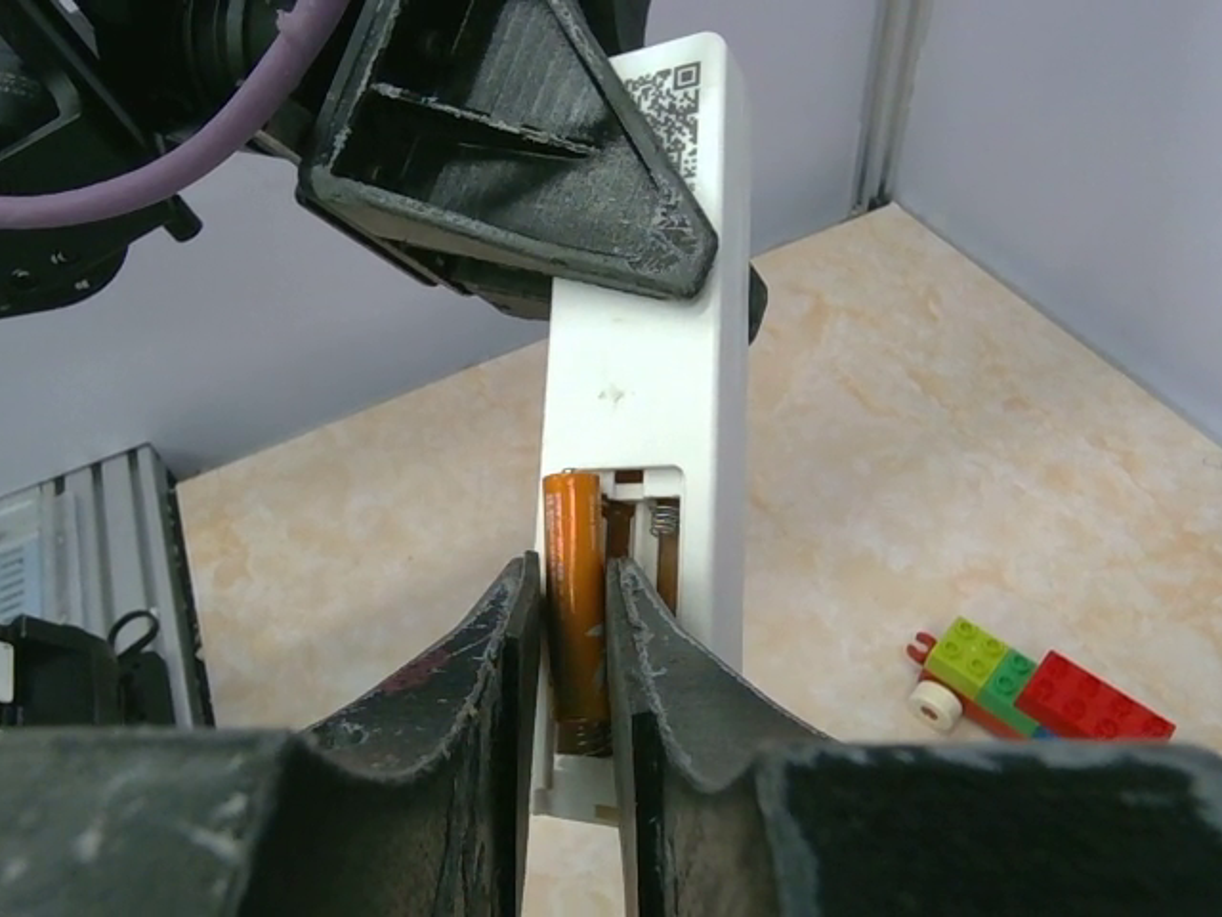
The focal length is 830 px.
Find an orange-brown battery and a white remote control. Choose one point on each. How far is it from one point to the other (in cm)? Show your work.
Orange-brown battery: at (573, 593), depth ≈ 13.8 cm
White remote control: at (653, 383), depth ≈ 14.8 cm
Offset across the image ≈ 3.9 cm
Depth offset = 14.8 - 13.8 = 1.0 cm
Distance = √(offset across the image² + depth offset²) = √(3.9² + 1.0²) = 4.0 cm
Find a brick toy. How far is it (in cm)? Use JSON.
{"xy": [1037, 688], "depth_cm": 41.9}
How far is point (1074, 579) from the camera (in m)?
0.531
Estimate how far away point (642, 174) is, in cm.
15.1
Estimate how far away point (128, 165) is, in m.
0.224
